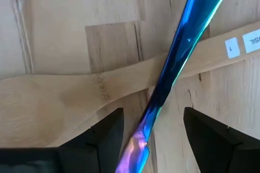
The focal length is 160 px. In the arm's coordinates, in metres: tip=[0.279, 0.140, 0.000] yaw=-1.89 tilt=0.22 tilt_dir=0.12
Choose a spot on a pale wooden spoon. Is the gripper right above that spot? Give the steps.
Pale wooden spoon: at (47, 106)
Where the gripper would land: (156, 108)
Gap right in the picture ≈ -0.092 m
Gap up in the picture ≈ -0.002 m
Picture right, in the arm's axes = (cos(yaw), sin(yaw)) = (cos(-1.89), sin(-1.89)) = (-0.314, -0.949)
Picture up, in the arm's axes = (-sin(yaw), cos(yaw)) = (0.949, -0.314)
Move = gap right × picture right + gap up × picture up = -0.092 × (-0.314, -0.949) + (-0.002) × (0.949, -0.314) = (0.027, 0.088) m
New position = tip + move = (0.279, 0.140) + (0.027, 0.088) = (0.306, 0.228) m
Length of the move = √(0.027² + 0.088²) = 0.092 m
Lined up (within 0.02 m)? 0.092 ≥ 0.02, so no
